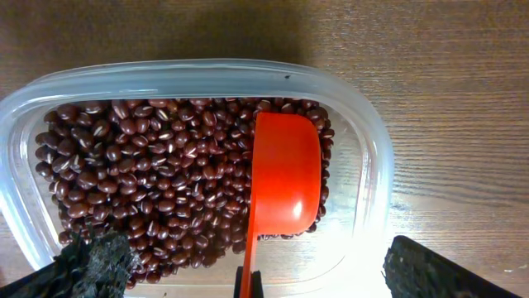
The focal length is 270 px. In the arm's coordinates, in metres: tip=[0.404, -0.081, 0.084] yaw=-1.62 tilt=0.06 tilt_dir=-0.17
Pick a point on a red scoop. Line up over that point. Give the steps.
Red scoop: at (284, 173)
Spot straight below the gripper: (261, 216)
Offset right in the image ~ 0.009 m
Offset up in the image ~ 0.018 m
Image right, in the arm's axes = (cos(yaw), sin(yaw)) = (cos(-1.62), sin(-1.62)) = (-0.049, -0.999)
Image up, in the arm's axes = (-sin(yaw), cos(yaw)) = (0.999, -0.049)
Move = offset right * image right + offset up * image up = 0.009 * (-0.049, -0.999) + 0.018 * (0.999, -0.049) = (0.018, -0.010) m
Target = tip + move = (0.404, -0.081) + (0.018, -0.010) = (0.422, -0.091) m
Distance to move = sqrt(0.018**2 + (-0.010)**2) = 0.021 m
Already lined up (within 0.02 m)? 0.021 >= 0.02, so no
